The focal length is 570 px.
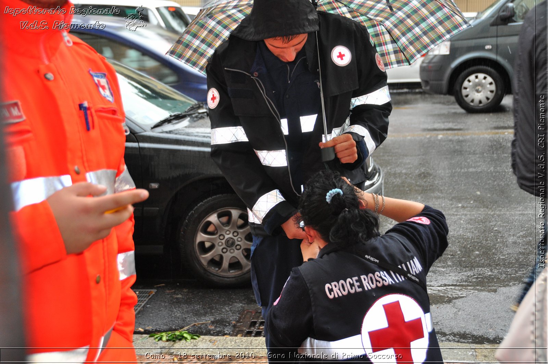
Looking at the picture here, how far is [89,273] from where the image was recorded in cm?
150

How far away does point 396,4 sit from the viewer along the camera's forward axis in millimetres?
2791

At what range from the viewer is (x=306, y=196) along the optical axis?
84.2 inches

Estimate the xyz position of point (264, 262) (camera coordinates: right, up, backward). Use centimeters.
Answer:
(-4, -36, -255)

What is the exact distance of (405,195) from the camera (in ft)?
20.4

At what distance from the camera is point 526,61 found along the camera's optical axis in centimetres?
180

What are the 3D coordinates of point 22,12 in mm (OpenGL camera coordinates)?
(-599, 405, -1363)

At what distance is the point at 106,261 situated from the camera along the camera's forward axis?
1.60m

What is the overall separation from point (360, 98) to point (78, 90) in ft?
4.39

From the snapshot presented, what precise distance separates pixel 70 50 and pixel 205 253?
279 cm

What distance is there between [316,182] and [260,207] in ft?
1.05

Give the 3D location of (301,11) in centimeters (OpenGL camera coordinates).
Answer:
(11, 67, -224)

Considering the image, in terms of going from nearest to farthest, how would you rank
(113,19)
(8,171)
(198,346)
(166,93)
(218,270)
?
(8,171)
(198,346)
(218,270)
(166,93)
(113,19)

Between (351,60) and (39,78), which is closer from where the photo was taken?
(39,78)

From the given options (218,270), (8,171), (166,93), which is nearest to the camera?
(8,171)

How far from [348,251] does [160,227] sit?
257cm

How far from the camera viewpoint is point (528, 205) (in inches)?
228

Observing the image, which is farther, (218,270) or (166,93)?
(166,93)

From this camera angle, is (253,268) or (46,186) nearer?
(46,186)

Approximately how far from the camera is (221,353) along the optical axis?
3.34 m

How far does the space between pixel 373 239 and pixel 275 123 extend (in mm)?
673

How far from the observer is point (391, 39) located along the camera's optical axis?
2883 mm

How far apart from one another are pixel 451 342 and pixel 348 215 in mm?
1891
